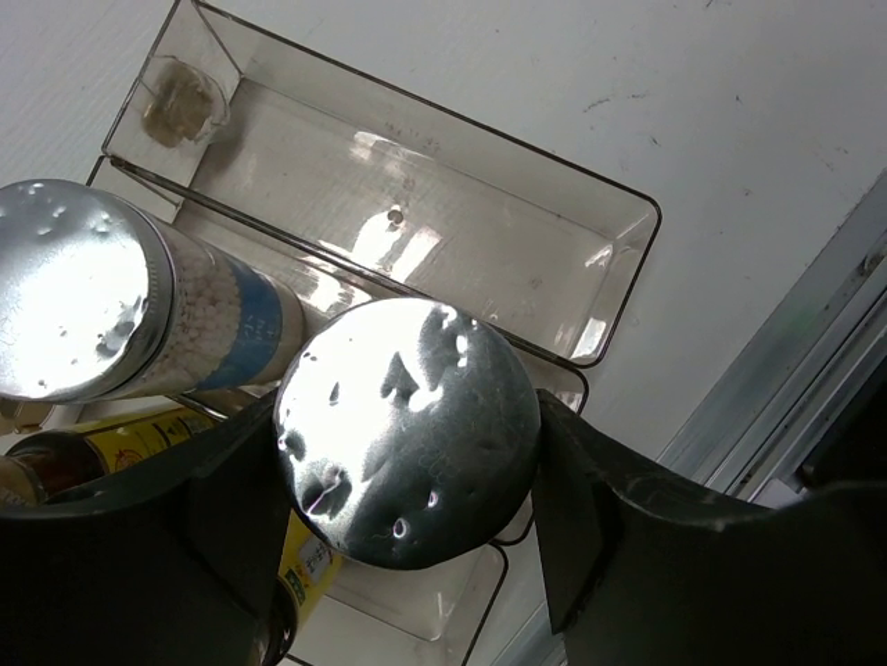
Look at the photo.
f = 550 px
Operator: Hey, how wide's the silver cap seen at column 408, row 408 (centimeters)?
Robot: 5.4 cm
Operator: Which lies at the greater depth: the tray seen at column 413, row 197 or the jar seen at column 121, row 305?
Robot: the tray
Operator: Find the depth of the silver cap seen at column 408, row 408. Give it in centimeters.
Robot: 10.8 cm
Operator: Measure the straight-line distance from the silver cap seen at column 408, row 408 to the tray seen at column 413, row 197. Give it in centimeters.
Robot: 20.2 cm
